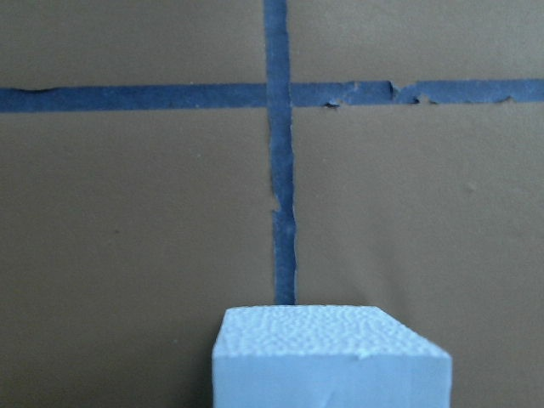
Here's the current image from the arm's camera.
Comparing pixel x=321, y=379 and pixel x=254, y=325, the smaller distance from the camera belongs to pixel x=321, y=379.
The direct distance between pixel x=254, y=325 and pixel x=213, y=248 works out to 4 cm.
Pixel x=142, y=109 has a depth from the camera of 16 cm.
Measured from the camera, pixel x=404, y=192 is 16 cm away.
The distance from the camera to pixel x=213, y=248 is 16 cm.
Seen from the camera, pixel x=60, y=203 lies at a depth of 15 cm.
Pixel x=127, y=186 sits 16 cm from the camera.
